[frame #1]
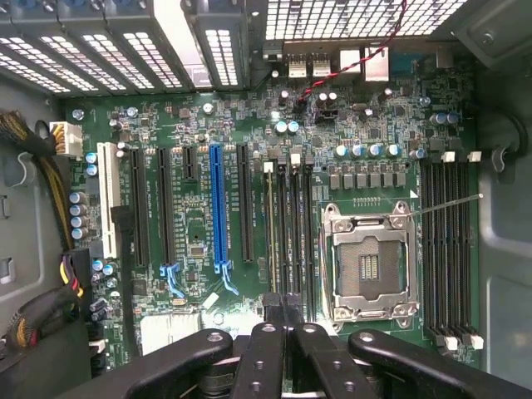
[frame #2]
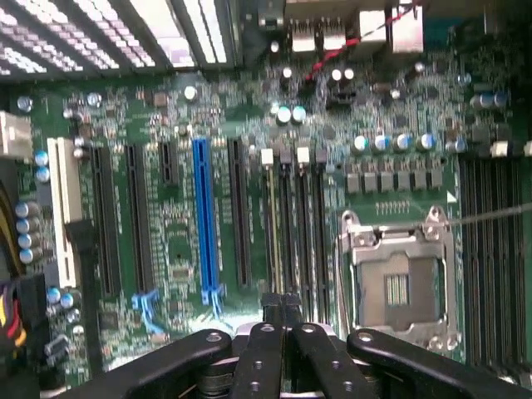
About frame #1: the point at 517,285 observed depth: 22.8 cm
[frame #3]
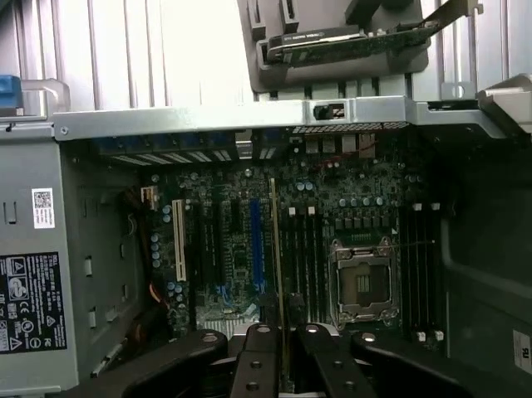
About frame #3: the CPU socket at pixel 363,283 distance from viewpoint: 36.3 cm
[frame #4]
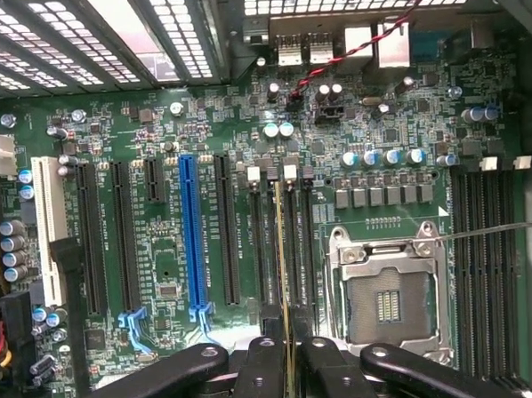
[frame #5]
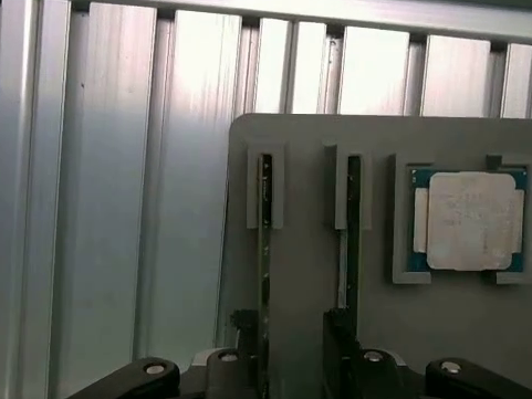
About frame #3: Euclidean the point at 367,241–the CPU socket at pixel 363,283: 4.7 cm
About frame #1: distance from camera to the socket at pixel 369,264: 25.8 cm
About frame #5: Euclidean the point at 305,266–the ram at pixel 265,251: 2.6 cm
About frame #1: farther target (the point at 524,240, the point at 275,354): The point at 524,240
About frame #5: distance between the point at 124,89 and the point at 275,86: 7.1 cm
